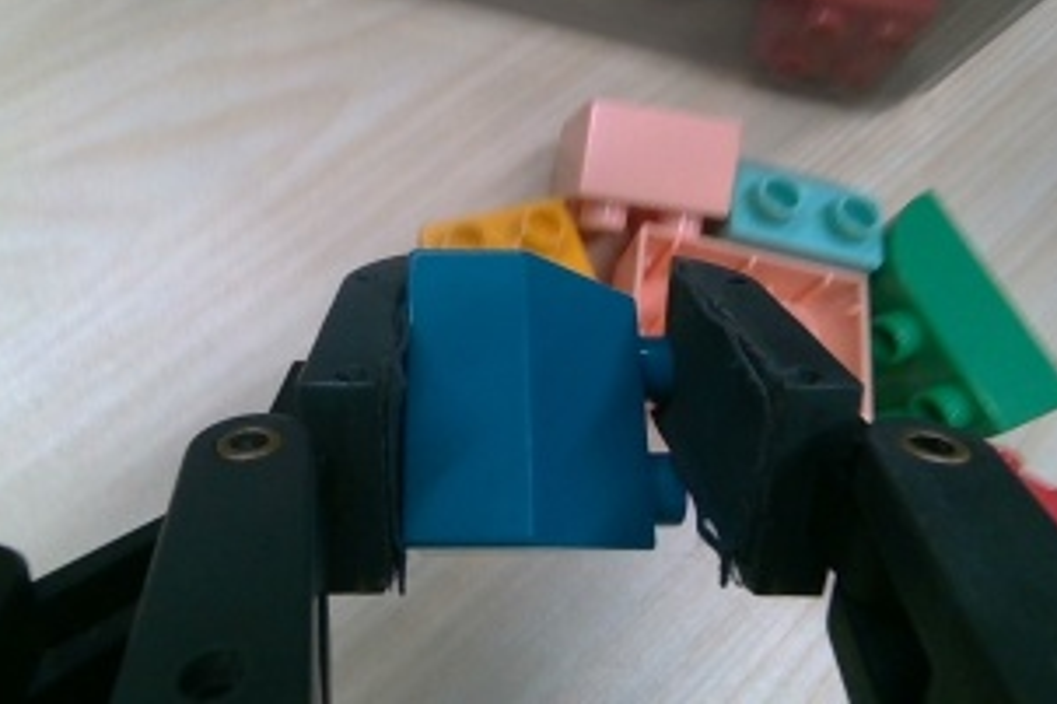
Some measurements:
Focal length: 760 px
Splitting the image down the middle and listing items per half, on which half's list, left or right, does the blue block seen at (806, 218) appear?
right

If someone looks at this photo as it is, which side, right or left, should they search for the blue block seen at (806, 218)?
right

Relative to the green brick seen at (960, 362), is the camera's pointing error a leftward one?
yes

Suppose the wrist-camera picture is spun 180 degrees. Of the green brick seen at (960, 362) or the blue block seen at (806, 218), which ends up closer to the image's top?
the green brick

